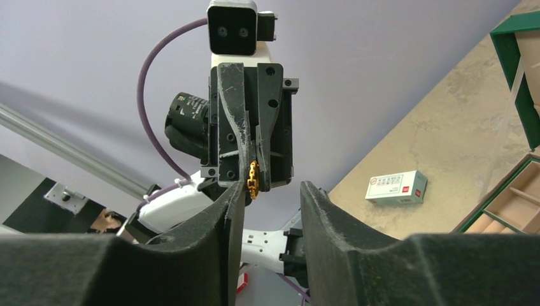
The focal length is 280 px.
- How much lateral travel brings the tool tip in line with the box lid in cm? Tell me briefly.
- My estimate is 24.0 centimeters to the right.
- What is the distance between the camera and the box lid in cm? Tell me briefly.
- It's 26.3 centimeters away.
